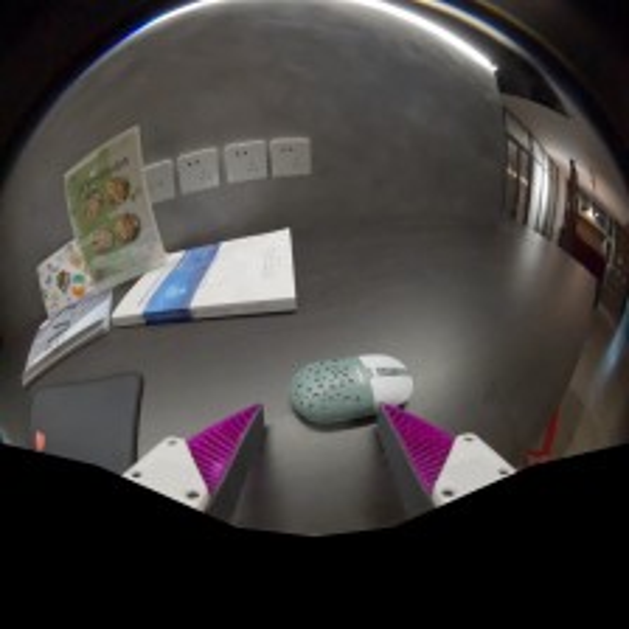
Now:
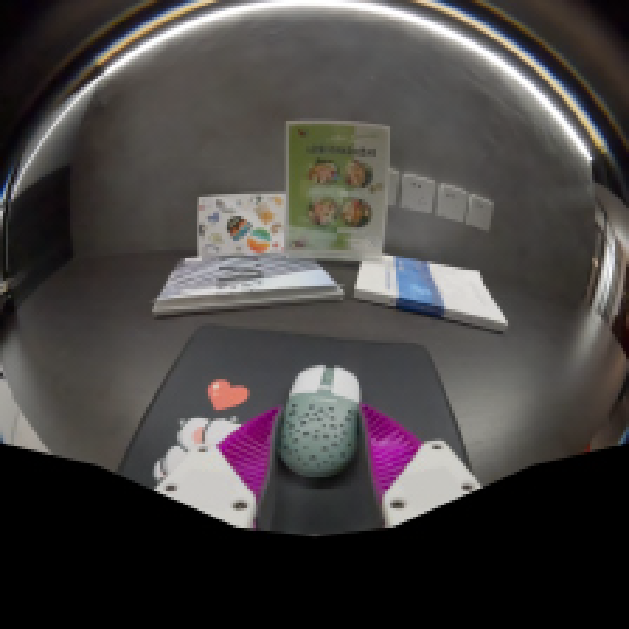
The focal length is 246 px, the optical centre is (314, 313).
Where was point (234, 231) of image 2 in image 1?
[62, 285]
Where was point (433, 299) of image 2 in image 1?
[183, 299]
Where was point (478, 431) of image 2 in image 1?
hidden
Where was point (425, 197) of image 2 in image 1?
[207, 171]
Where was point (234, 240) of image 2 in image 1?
[64, 293]
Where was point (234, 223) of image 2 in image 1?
[60, 278]
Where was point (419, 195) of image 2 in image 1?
[199, 171]
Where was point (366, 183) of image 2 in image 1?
[126, 195]
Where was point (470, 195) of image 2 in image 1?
[269, 142]
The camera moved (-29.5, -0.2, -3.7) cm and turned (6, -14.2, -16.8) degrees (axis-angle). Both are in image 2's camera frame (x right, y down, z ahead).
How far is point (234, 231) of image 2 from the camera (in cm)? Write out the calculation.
Same point in image 1: (62, 285)
Lens distortion: too large to triangulate
Depth ≈ 51.4 cm
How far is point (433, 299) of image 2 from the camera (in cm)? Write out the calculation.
Same point in image 1: (183, 299)
Lens distortion: too large to triangulate
Depth ≈ 38.2 cm
